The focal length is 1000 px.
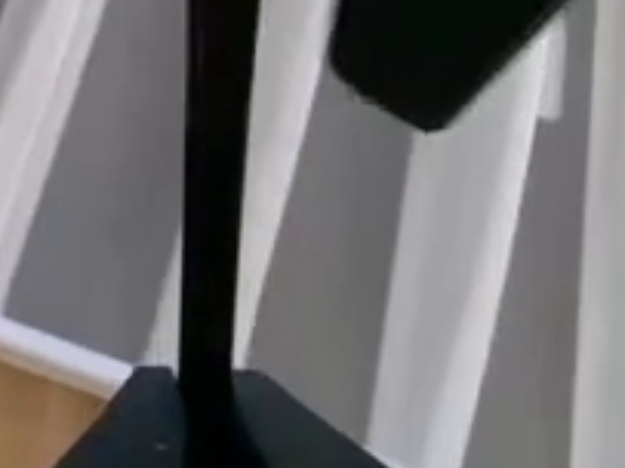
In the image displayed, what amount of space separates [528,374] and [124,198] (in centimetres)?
12.3

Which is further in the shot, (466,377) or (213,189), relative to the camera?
(466,377)

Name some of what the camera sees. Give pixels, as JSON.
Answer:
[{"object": "slim dark utensil", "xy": [198, 53]}]

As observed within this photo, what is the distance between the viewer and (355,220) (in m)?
0.281

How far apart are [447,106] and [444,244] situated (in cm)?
17.9

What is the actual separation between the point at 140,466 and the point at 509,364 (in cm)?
22.1

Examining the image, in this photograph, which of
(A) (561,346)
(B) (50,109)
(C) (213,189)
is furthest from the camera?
(A) (561,346)

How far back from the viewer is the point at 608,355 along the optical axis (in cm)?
30.4

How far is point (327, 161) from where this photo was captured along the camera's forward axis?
282 mm

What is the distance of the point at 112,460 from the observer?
3.11 inches

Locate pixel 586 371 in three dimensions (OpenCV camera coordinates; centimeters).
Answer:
(7.4, 3.9, 30.2)

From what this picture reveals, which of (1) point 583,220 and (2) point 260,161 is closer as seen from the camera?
(2) point 260,161

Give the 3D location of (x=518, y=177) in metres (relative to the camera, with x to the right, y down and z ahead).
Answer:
(0.051, -0.015, 0.276)

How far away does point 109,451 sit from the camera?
8.0 centimetres

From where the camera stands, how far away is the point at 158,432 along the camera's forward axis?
0.086m

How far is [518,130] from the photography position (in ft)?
0.922

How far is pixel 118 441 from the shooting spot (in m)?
0.083

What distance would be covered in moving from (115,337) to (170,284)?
0.021 metres
